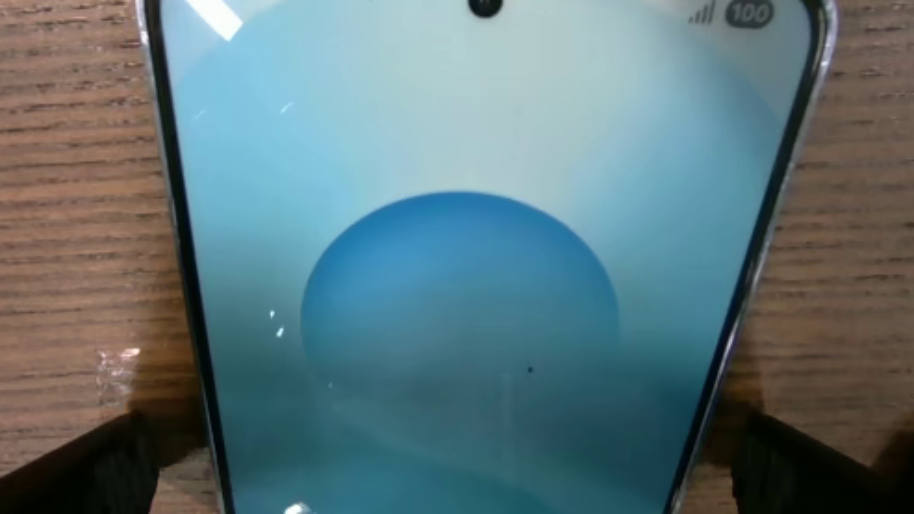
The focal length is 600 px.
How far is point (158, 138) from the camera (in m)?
0.07
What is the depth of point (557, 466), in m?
0.09
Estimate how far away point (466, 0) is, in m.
0.06
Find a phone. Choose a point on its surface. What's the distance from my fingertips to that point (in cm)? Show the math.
Where the fingertips would meet: pixel (445, 447), depth ≈ 9.5 cm
Phone: pixel (481, 121), depth ≈ 6.6 cm
Forward = object depth − fingertip depth = 6.6 − 9.5 = -2.9 cm
Right of the fingertips ≈ 0.4 cm
Down from the fingertips ≈ -4.6 cm
Total distance = √(forward² + right² + down²) = √((-2.9)² + 0.4² + (-4.6)²) = 5.5 cm
